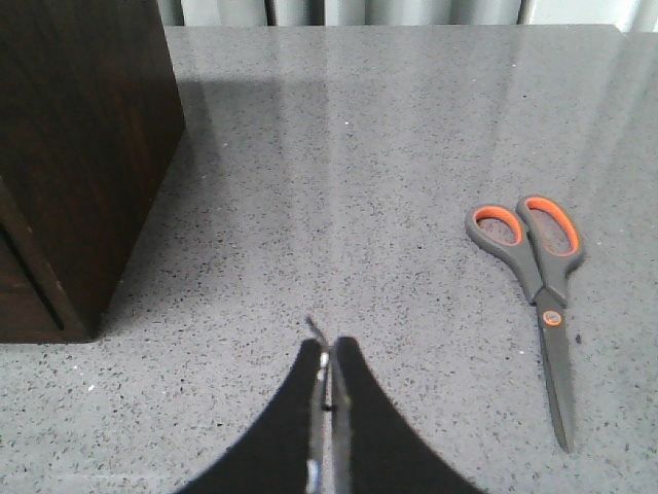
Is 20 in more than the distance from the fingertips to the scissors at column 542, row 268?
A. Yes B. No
A
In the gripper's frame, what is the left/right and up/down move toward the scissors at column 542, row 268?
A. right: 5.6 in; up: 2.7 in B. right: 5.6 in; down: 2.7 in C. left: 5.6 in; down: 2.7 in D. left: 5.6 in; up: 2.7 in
B
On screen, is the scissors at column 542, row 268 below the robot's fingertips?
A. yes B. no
B
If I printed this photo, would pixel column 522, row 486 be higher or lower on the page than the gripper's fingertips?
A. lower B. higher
A
